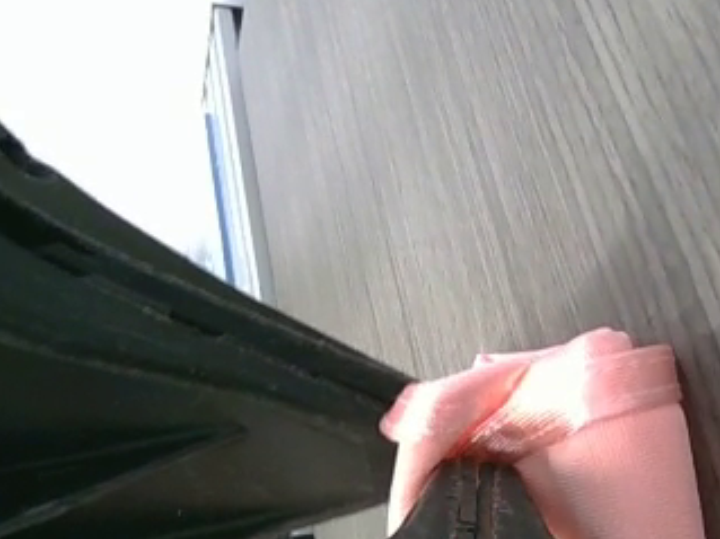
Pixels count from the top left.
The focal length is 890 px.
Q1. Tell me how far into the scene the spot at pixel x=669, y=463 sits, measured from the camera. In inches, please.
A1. Roughly 4.6 in

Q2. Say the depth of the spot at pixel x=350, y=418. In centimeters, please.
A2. Roughly 14.6 cm

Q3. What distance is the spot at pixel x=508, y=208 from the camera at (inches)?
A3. Roughly 7.3 in

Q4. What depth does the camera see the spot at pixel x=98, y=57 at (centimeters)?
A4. Roughly 61.7 cm

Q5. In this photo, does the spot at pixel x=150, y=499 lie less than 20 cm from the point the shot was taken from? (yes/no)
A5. Yes

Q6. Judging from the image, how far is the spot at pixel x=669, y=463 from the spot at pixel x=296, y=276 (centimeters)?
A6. Roughly 28.4 cm

